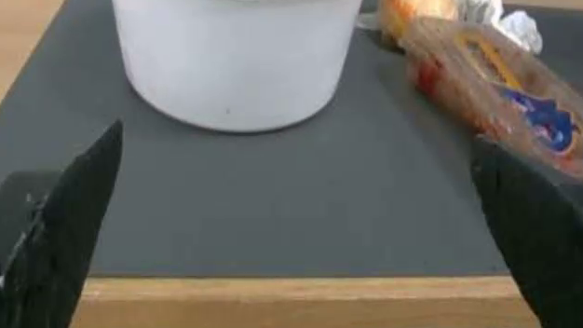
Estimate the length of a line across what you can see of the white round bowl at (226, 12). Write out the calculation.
Real span ≈ 18.1 cm
Endpoints: (112, 0), (352, 27)
Span in the image = √((352 − 112)² + (27 − 0)²) = 242 px
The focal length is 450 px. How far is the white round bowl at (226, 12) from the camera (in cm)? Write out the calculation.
Depth = focal length × real span ÷ span in the image = 450 × 18.1 ÷ 242 = 33.7 cm
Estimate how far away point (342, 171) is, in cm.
33.6
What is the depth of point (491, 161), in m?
0.118
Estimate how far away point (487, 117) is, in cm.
35.6
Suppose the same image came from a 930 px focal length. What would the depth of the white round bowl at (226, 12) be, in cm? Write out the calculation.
Depth = focal length × real span ÷ span in the image = 930 × 18.1 ÷ 242 = 69.6 cm
